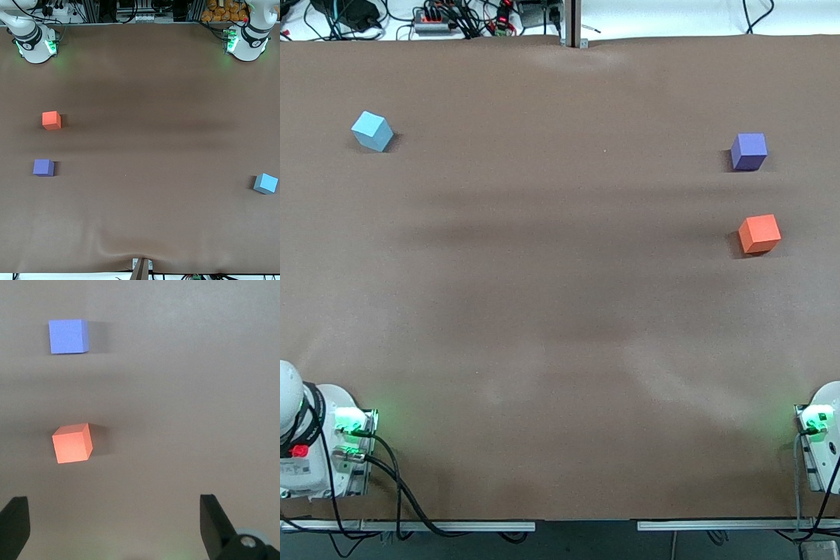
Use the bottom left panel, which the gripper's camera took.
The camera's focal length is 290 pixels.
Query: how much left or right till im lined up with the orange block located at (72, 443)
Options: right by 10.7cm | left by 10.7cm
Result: left by 10.7cm
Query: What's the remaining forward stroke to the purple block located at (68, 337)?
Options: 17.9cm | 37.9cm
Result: 37.9cm
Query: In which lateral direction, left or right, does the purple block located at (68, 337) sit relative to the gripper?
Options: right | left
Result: left
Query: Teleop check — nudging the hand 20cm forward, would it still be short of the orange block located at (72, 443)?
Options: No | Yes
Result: Yes
